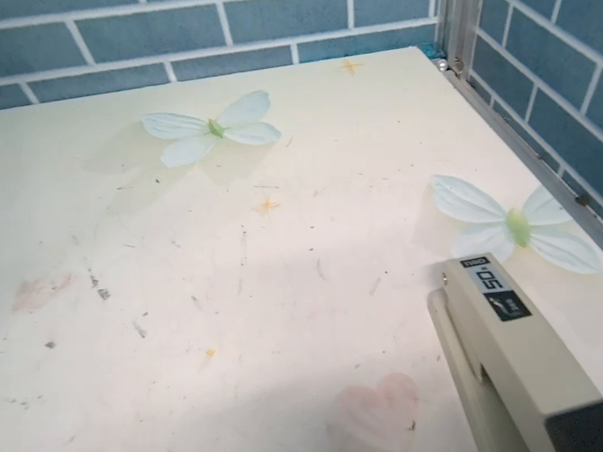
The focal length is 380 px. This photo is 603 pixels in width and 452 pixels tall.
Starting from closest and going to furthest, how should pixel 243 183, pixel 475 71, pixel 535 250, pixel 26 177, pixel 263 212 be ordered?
pixel 535 250, pixel 263 212, pixel 243 183, pixel 26 177, pixel 475 71

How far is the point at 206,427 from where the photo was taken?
16.8 cm

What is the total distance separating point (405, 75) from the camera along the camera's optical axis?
1.207 feet

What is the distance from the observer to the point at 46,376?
0.20 m

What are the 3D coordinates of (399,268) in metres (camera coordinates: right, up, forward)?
(0.057, -0.024, 0.211)

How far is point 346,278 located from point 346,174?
0.09m

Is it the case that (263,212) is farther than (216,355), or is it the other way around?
(263,212)

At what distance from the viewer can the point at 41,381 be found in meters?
0.20

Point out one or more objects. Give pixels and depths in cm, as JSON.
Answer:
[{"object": "beige stapler", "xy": [487, 345], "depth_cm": 13.2}]

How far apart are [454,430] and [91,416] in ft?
0.53

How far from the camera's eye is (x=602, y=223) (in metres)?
0.27

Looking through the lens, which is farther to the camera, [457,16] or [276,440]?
[457,16]

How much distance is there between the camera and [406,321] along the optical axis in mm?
186

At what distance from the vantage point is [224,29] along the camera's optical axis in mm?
417

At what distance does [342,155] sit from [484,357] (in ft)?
0.62

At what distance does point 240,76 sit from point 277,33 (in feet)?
0.22

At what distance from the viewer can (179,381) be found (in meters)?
0.19

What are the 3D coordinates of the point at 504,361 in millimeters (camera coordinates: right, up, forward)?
(72, -45, 121)
